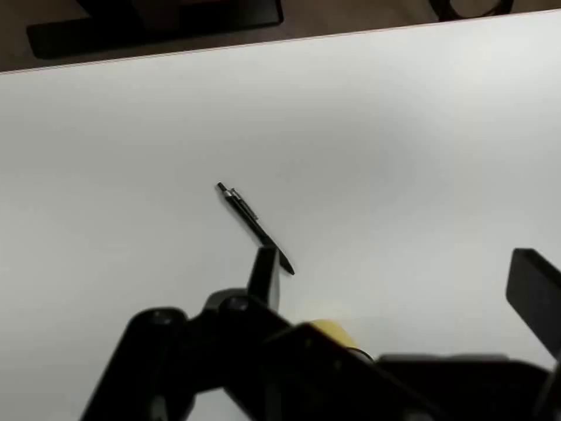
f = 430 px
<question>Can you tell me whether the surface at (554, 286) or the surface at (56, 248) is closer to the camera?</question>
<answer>The surface at (554, 286).</answer>
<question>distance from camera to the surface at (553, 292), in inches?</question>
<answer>About 4.9 inches.</answer>
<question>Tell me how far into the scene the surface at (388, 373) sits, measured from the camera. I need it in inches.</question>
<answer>About 3.2 inches.</answer>
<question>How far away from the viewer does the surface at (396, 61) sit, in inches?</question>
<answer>About 19.2 inches.</answer>
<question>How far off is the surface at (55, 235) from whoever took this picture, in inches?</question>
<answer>About 17.9 inches.</answer>
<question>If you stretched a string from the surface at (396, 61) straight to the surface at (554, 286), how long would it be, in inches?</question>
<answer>About 16.4 inches.</answer>
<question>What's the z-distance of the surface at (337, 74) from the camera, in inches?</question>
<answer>About 18.8 inches.</answer>
